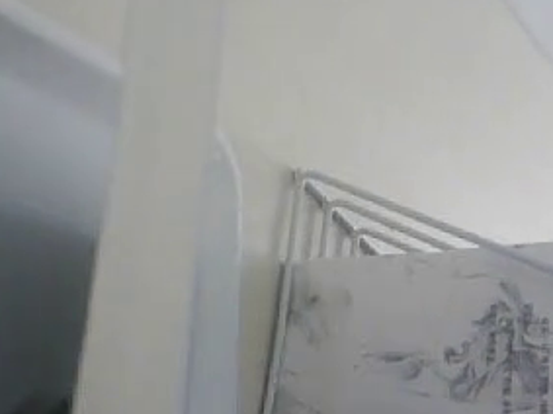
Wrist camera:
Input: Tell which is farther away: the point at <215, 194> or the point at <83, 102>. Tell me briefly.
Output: It's the point at <215, 194>.
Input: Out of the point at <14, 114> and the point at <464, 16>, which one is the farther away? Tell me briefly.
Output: It would be the point at <464, 16>.
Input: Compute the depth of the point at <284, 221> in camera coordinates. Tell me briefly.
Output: The camera is 0.423 m from the point at <284, 221>.
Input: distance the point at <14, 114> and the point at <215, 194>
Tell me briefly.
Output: My estimate is 0.098 m.
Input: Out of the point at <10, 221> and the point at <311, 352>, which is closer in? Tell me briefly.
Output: The point at <10, 221> is nearer.
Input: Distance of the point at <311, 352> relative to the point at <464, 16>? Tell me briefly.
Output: Roughly 0.391 m in a straight line.
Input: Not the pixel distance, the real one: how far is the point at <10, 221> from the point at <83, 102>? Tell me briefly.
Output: About 0.052 m, straight-line.
